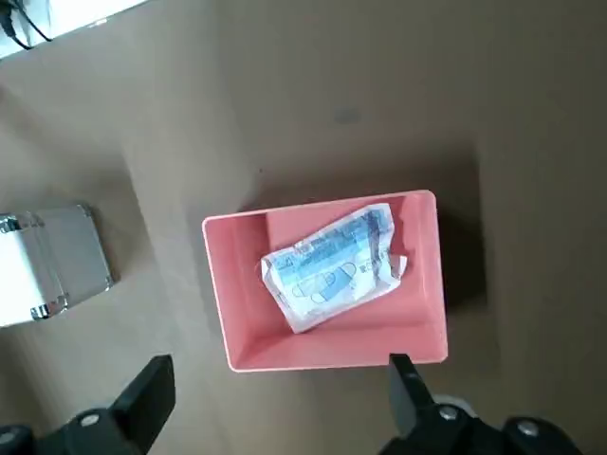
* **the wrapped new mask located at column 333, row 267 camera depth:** 22.9 inches
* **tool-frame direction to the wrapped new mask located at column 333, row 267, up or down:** down
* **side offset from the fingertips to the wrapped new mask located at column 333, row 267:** 2.1 inches right
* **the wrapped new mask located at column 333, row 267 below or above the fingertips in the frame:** above
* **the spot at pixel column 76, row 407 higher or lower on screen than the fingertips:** lower
